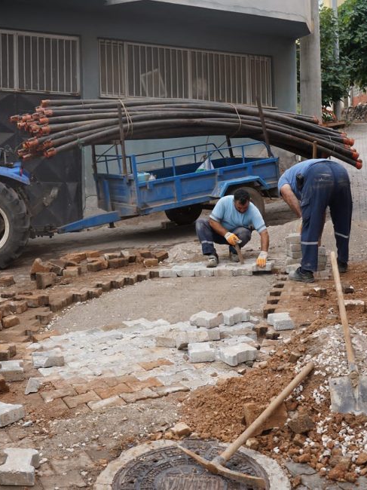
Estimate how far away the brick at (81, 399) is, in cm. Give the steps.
Edge pixels: (65, 404), (98, 395)
Physical size: about 22.7 cm
Size in pixels = sqrt((98 - 65)^2 + (404 - 395)^2) = 34 px
Focal length: about 690 px
Depth = focal length * physical size / size in pixels = 690 * 22.7 / 34 = 460.7 cm
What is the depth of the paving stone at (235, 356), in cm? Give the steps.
Edge pixels: (218, 358), (257, 350)
Physical size: about 29.3 cm
Size in pixels = sqrt((257 - 218)^2 + (358 - 350)^2) = 40 px
Depth = focal length * physical size / size in pixels = 690 * 29.3 / 40 = 505.4 cm
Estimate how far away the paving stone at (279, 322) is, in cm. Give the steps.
Edge pixels: (266, 321), (294, 321)
Physical size: about 23.0 cm
Size in pixels = 294 - 266 = 28 px
Depth = focal length * physical size / size in pixels = 690 * 23.0 / 28 = 566.8 cm
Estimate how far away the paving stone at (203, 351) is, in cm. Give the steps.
Edge pixels: (187, 352), (215, 352)
Physical size: about 21.3 cm
Size in pixels = 215 - 187 = 28 px
Depth = focal length * physical size / size in pixels = 690 * 21.3 / 28 = 524.9 cm
